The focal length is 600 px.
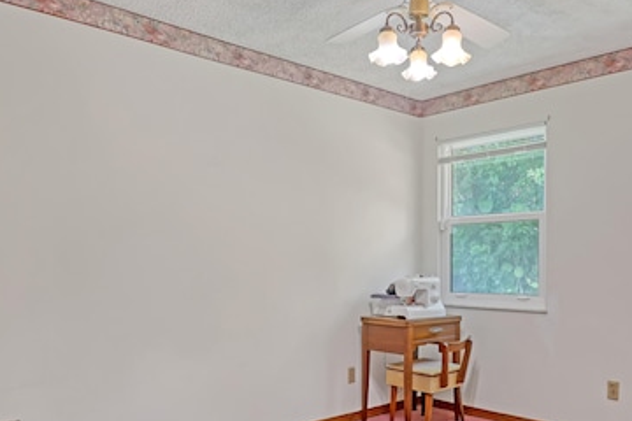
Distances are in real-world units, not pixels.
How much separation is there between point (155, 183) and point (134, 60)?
627 millimetres

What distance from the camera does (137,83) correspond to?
3.24 meters

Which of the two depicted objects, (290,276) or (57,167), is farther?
(290,276)

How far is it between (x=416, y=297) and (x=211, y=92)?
5.97 feet

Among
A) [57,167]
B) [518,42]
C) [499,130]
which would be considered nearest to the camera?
[57,167]

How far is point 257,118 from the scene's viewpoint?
3696mm

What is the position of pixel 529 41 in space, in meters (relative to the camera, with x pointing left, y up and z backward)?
(-1.22, 0.96, -3.45)

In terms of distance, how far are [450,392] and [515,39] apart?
2435 mm

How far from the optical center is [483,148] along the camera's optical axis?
4310mm

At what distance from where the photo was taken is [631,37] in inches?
133

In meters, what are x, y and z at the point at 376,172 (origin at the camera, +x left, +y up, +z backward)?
(-0.44, 0.26, -4.33)

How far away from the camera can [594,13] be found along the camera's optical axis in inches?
120

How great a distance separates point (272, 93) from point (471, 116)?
4.85 ft

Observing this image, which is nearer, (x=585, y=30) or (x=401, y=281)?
(x=585, y=30)

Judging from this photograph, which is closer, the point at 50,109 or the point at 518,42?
the point at 50,109

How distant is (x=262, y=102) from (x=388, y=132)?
1.11 meters

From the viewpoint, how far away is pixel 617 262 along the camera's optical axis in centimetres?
344

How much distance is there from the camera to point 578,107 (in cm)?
370

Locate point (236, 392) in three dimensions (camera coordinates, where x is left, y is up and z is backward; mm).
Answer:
(461, -1061, -3456)

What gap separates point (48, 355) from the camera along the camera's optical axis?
284 centimetres

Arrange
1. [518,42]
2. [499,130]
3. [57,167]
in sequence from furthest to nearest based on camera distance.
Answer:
[499,130], [518,42], [57,167]

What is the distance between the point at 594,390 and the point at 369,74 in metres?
2.47

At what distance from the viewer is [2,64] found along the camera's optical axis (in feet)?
9.33
